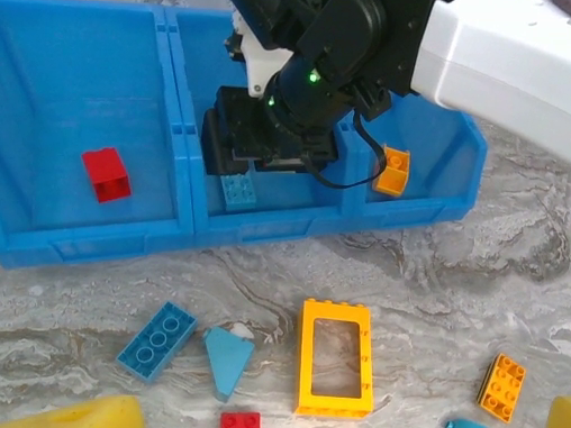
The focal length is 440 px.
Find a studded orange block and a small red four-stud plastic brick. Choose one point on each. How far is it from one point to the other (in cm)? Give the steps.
Studded orange block: pixel (501, 386), depth ~ 42.9 cm
Small red four-stud plastic brick: pixel (106, 171), depth ~ 41.7 cm
Gap across the image ~ 43.4 cm
Depth gap = 42.9 - 41.7 = 1.2 cm
Total distance = sqrt(gap across the image**2 + depth gap**2) = sqrt(43.4**2 + 1.2**2) = 43.4 cm
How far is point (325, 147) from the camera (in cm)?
39.0
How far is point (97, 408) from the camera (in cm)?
8.2
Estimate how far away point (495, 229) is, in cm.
56.5
